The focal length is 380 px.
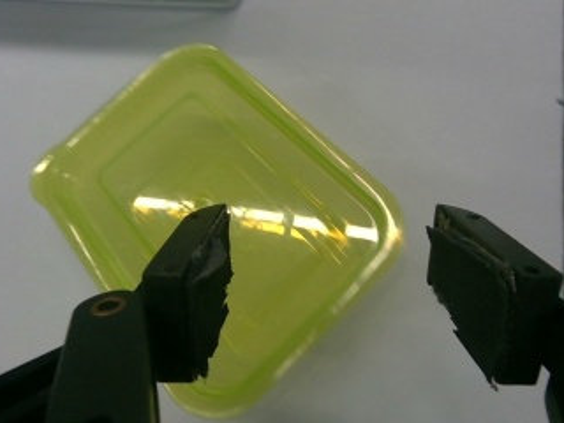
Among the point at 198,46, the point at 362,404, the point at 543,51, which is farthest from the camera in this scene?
the point at 198,46

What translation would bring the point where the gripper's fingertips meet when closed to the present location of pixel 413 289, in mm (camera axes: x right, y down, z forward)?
(51, 32, 74)

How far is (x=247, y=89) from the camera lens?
23.9 cm

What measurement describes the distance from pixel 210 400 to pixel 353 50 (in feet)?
0.69

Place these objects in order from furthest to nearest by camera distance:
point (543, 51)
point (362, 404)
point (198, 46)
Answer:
point (198, 46)
point (543, 51)
point (362, 404)

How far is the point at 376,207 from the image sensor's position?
0.657 feet

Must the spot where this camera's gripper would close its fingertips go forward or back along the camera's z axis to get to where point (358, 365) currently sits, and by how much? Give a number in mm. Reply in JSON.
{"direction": "forward", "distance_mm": 69}

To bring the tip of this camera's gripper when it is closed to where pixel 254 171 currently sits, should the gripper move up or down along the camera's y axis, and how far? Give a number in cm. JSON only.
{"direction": "up", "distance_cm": 2.9}

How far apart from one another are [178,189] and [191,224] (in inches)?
5.64

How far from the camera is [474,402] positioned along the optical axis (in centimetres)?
16.5

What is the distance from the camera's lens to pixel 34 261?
0.24 meters

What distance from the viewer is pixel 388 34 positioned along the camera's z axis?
231 mm

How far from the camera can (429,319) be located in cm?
18.0

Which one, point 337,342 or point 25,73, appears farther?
point 25,73

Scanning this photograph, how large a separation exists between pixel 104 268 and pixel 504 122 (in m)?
0.24

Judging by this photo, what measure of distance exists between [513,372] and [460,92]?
0.587 ft

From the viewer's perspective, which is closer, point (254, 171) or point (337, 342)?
point (337, 342)

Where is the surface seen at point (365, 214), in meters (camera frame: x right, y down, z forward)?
(0.045, 0.001, 0.202)

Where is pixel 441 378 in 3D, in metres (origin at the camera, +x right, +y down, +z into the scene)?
(0.073, 0.076, 0.171)

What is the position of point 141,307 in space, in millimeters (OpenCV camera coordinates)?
(-25, 17, 70)

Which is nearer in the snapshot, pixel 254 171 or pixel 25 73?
pixel 254 171

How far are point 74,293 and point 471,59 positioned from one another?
26.5 cm

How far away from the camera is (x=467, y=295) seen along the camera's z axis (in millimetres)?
83

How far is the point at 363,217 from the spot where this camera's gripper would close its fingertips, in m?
0.10

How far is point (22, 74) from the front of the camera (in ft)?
0.94

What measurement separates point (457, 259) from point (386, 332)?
0.351 ft

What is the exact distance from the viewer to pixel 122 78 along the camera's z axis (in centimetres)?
26.5
